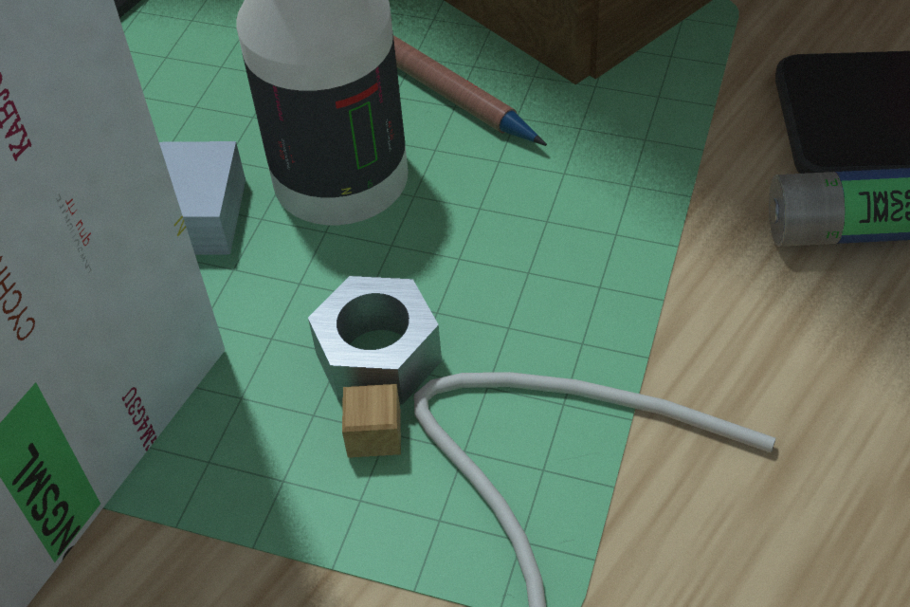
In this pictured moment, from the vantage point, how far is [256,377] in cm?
42.4

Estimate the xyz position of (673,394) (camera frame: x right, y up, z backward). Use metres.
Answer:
(0.073, -0.030, -0.412)

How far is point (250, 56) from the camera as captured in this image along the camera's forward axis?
0.418m

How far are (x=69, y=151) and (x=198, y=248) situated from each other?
0.140m

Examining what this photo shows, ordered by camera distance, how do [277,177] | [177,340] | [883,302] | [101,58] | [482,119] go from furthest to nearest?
[482,119] → [277,177] → [883,302] → [177,340] → [101,58]

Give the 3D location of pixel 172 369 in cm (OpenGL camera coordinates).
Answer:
(-9.3, -2.2, -40.4)

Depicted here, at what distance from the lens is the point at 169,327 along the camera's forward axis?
15.50 inches

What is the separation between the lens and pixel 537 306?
1.438 ft

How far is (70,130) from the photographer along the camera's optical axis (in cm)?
31.9

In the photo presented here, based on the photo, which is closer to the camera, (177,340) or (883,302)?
(177,340)

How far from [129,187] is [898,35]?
0.341 m

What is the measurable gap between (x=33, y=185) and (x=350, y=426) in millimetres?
126

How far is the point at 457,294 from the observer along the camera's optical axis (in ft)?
1.456

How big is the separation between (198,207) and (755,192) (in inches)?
8.27

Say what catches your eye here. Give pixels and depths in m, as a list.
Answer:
- pen (462, 92): 0.499 m
- battery (840, 207): 0.432 m

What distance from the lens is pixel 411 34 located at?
0.540 metres

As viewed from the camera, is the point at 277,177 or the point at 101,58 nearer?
the point at 101,58

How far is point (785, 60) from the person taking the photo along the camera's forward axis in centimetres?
50.5
